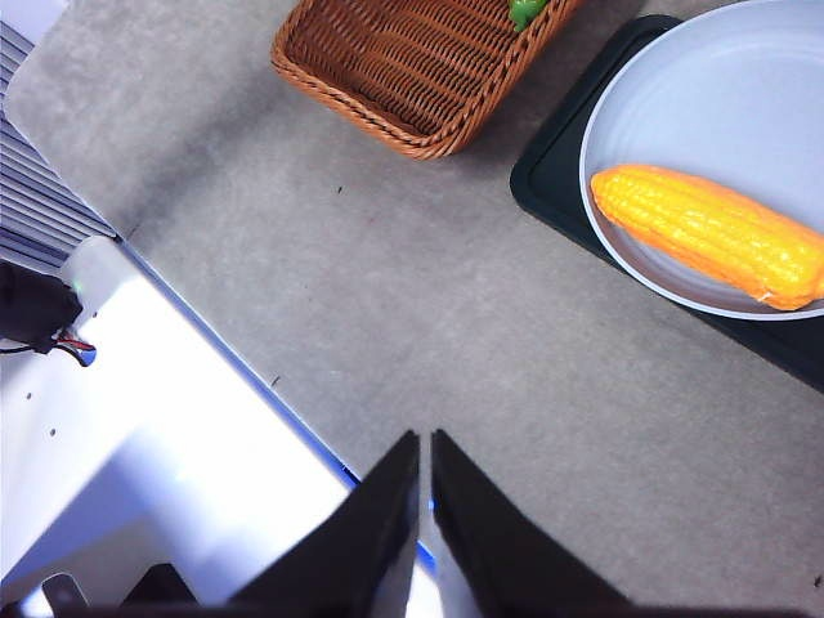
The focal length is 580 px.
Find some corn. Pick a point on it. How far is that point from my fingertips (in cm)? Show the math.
Where the fingertips would meet: at (426, 446), depth ≈ 12.3 cm
Corn: at (708, 232), depth ≈ 31.1 cm
Ahead = object depth - fingertip depth = 31.1 - 12.3 = 18.8 cm
Right of the fingertips ≈ 15.1 cm
Down from the fingertips ≈ -7.0 cm
Straight-line distance = √(ahead² + right² + down²) = √(18.8² + 15.1² + (-7.0)²) = 25.1 cm
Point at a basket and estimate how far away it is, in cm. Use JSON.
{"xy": [401, 58], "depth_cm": 47.8}
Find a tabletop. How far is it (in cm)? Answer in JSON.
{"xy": [425, 285], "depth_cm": 41.2}
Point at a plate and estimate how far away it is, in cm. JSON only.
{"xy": [695, 90], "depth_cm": 37.3}
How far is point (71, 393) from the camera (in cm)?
50.1
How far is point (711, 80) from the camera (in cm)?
37.1
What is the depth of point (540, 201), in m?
0.394
